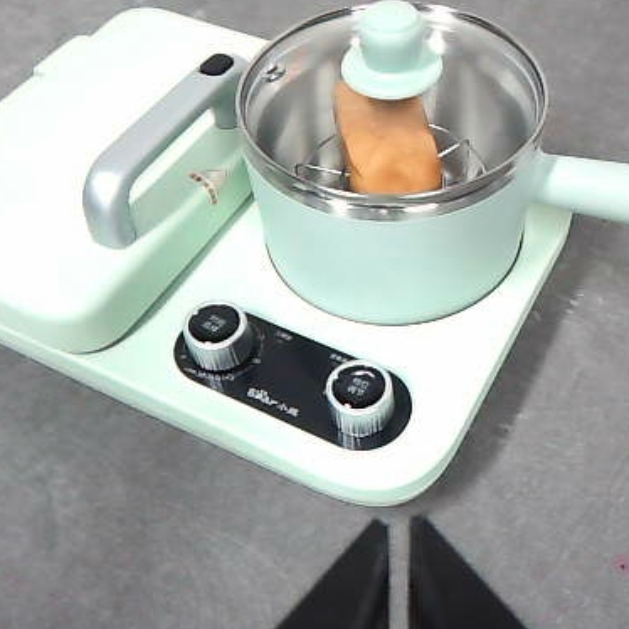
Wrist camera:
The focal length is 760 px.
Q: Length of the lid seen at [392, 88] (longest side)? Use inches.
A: 6.0 in
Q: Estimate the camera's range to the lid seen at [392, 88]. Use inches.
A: 14.2 in
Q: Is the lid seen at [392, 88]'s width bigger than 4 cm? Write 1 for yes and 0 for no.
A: 1
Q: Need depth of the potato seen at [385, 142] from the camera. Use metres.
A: 0.381 m
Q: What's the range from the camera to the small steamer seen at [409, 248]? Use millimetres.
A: 362 mm
